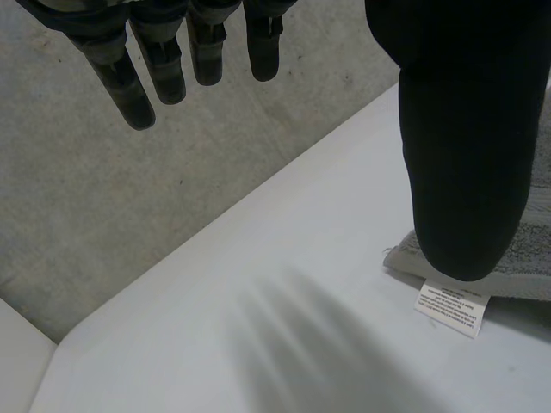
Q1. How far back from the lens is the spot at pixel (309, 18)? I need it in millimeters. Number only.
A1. 680

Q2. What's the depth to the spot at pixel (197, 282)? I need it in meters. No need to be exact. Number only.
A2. 0.46

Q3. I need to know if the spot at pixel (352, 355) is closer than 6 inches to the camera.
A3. No

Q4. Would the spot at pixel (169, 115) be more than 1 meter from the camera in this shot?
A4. No

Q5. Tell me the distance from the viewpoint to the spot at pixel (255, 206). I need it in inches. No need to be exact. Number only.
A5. 24

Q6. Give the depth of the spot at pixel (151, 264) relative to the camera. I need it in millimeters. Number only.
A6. 645

